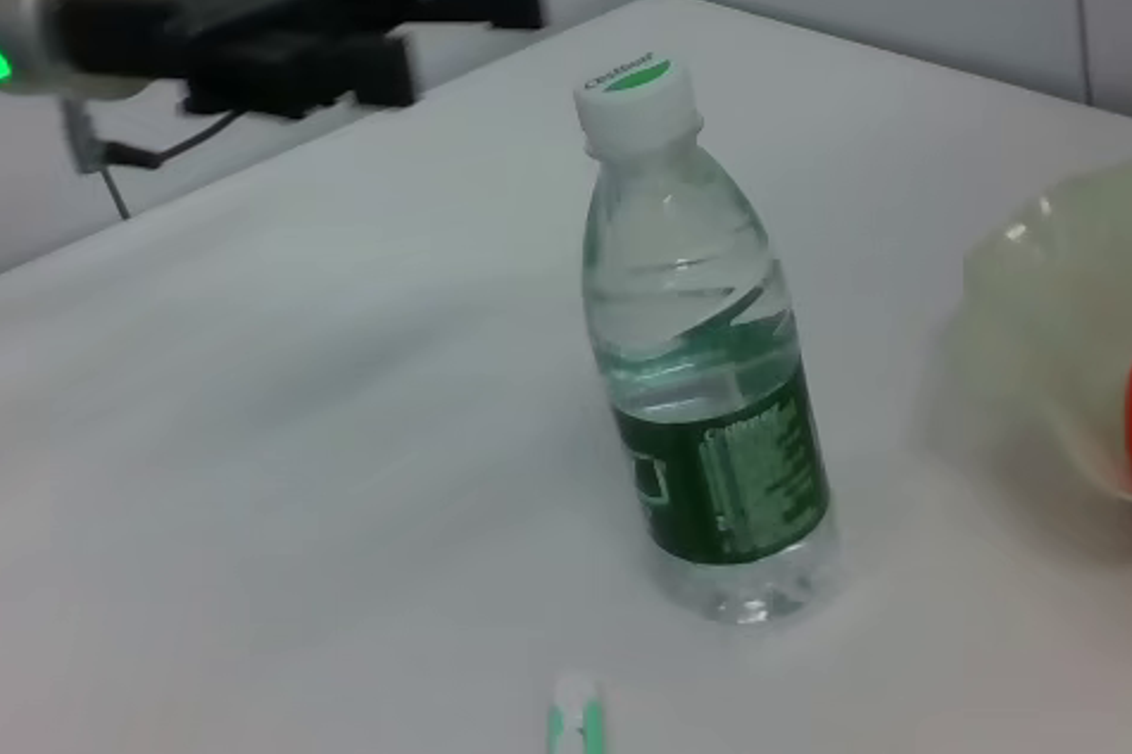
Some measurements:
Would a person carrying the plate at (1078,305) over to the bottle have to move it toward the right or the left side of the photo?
left
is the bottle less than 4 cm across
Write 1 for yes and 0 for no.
0
